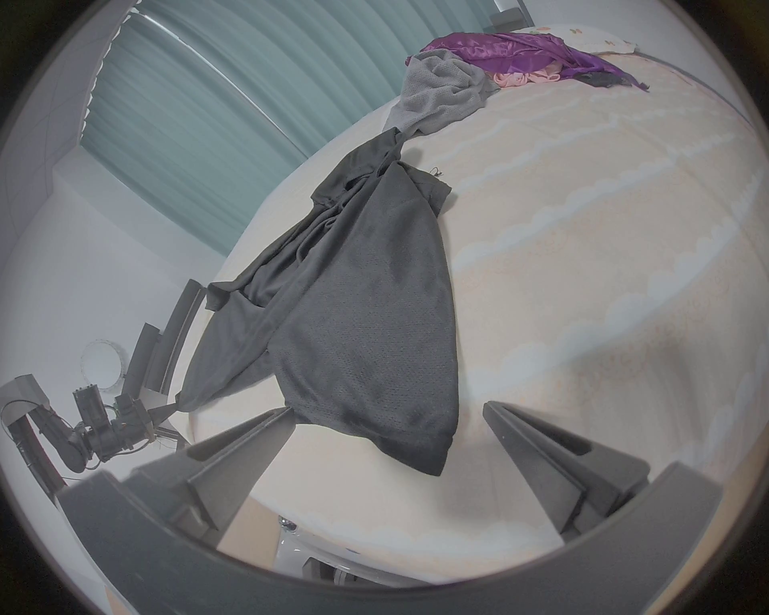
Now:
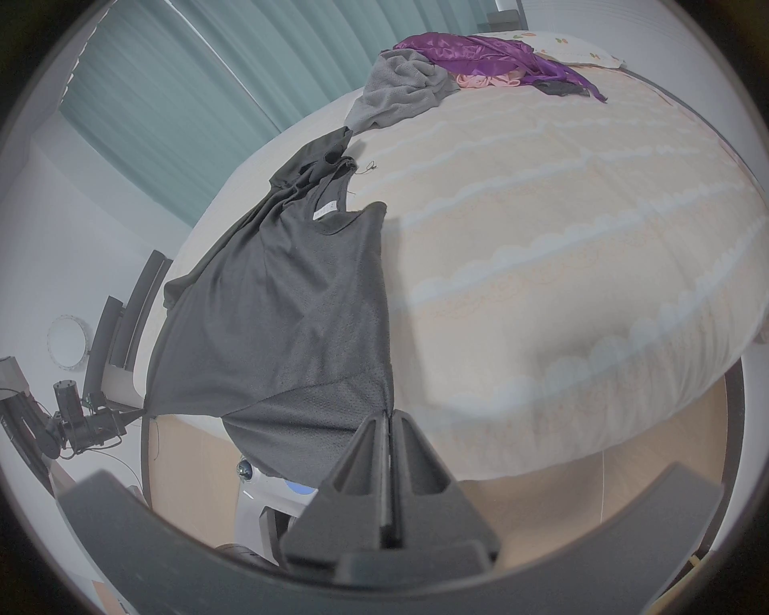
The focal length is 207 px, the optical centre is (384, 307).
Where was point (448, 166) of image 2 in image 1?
[539, 168]
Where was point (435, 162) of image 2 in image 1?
[520, 164]
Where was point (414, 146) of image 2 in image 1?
[483, 148]
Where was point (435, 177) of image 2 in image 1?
[530, 181]
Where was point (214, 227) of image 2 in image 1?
[248, 256]
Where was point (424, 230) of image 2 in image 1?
[546, 250]
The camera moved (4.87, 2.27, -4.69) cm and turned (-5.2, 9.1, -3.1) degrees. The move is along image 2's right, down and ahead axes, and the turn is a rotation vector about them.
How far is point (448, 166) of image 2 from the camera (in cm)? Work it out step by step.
Same point in image 1: (539, 168)
Lens distortion: too large to triangulate
Depth ≈ 18.0 cm
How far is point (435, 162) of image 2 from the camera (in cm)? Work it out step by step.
Same point in image 1: (520, 164)
Lens distortion: too large to triangulate
Depth ≈ 19.1 cm
